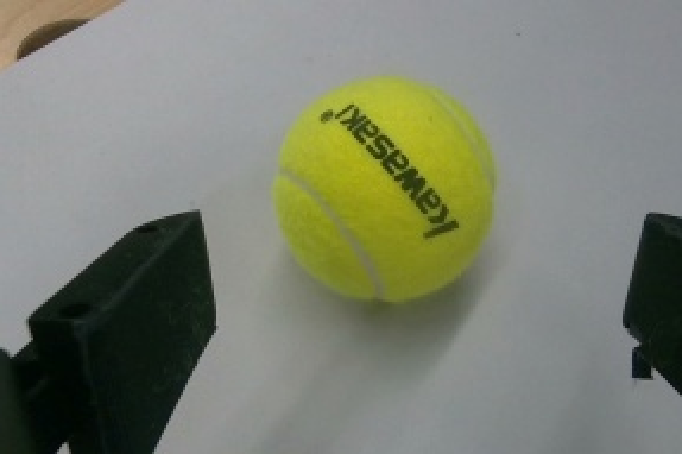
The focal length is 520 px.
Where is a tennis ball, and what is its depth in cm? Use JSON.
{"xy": [383, 186], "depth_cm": 12.7}
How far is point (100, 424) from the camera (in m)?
0.069
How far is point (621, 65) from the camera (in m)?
0.256
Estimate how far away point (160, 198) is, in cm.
18.7
